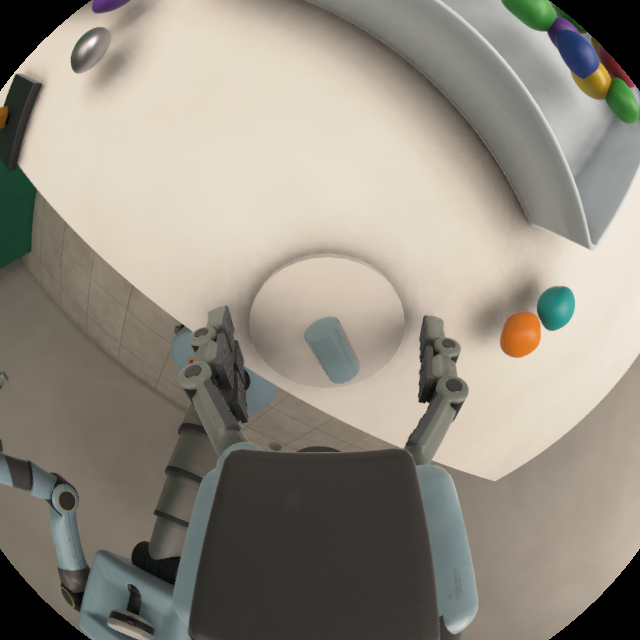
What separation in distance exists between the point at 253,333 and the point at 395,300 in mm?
92

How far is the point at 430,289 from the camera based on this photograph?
0.15 m

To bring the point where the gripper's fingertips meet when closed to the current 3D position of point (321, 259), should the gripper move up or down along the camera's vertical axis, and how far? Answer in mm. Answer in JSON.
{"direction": "up", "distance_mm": 40}

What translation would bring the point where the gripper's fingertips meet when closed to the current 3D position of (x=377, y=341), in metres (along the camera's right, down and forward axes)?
(0.033, 0.007, 0.006)

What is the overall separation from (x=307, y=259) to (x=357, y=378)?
9.5 centimetres

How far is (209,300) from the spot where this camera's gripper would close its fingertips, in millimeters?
87

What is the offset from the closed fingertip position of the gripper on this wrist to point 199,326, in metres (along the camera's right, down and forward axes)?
(-0.099, -0.002, 0.023)

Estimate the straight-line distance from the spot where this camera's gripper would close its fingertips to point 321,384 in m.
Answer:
0.05

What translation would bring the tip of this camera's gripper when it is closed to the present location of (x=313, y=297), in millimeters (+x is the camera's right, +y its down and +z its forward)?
(-9, -20, -10)

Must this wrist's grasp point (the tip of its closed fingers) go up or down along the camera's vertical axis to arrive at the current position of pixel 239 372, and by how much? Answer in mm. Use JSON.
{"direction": "down", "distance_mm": 24}

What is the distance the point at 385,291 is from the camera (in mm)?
133

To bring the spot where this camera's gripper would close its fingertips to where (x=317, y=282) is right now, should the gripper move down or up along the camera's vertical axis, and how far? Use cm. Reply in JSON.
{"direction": "up", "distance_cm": 2.8}

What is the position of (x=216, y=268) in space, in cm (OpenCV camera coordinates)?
(-6.8, -3.4, 14.4)

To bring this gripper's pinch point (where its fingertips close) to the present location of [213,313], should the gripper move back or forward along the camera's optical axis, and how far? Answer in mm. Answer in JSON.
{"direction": "back", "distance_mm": 18}

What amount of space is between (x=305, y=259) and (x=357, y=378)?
0.10m

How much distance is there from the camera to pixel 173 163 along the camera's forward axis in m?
0.10

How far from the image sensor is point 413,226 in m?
0.13

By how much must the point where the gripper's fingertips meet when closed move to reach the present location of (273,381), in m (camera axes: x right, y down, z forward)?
(-0.045, 0.046, 0.051)

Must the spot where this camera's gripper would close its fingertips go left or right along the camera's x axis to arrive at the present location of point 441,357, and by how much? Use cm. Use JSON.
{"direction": "right", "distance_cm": 5.4}

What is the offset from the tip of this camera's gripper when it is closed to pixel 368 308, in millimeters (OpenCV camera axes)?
(24, -14, -7)
